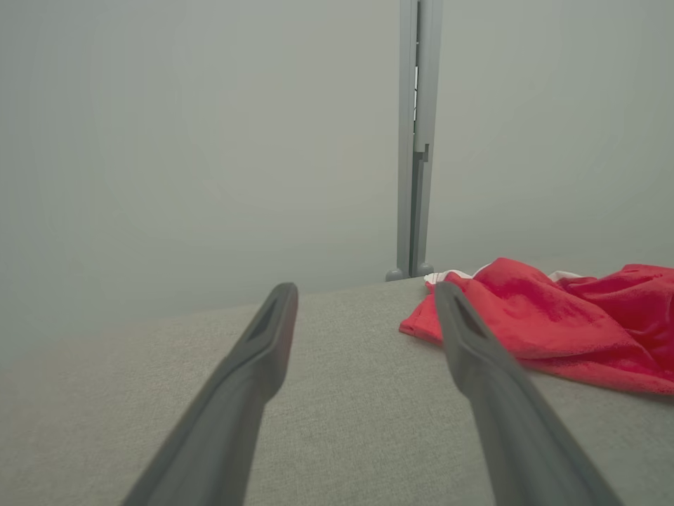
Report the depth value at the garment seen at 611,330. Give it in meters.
0.252 m.

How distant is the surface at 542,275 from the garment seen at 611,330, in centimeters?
8.3 cm.

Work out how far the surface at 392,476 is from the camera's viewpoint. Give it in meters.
0.205 m.

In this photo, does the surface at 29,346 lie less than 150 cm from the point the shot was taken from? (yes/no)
Yes.

